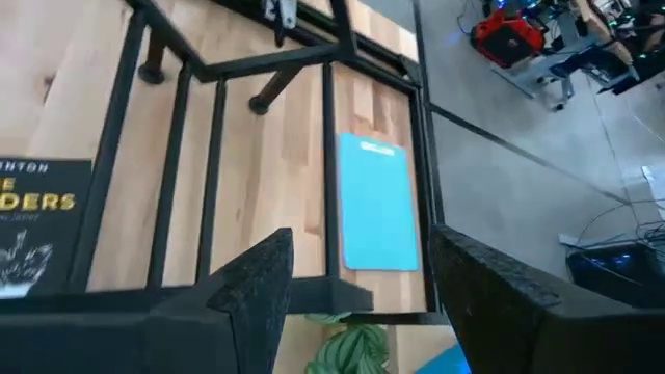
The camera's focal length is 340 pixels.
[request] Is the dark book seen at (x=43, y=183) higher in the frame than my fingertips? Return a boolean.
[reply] True.
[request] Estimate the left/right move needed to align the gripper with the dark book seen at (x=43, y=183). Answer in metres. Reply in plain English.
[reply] Laterally, the dark book seen at (x=43, y=183) lies away from the gripper tips by 0.273 metres to the left.
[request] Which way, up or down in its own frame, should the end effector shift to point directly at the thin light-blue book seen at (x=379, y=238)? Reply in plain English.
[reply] To aim directly at the thin light-blue book seen at (x=379, y=238), the end effector must shift, in its own frame, down.
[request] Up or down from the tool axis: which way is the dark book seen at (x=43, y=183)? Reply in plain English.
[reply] For pointing at the dark book seen at (x=43, y=183), the required vertical shift in the tool frame is down.
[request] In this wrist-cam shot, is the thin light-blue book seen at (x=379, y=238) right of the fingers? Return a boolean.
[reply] true
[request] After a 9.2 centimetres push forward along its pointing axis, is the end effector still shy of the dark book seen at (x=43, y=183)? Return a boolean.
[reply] true
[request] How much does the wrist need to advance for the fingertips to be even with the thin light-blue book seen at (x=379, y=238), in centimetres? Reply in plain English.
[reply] To be level with the thin light-blue book seen at (x=379, y=238), the gripper must still advance 37.5 centimetres.
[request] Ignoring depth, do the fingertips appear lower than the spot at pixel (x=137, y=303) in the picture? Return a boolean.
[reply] False.
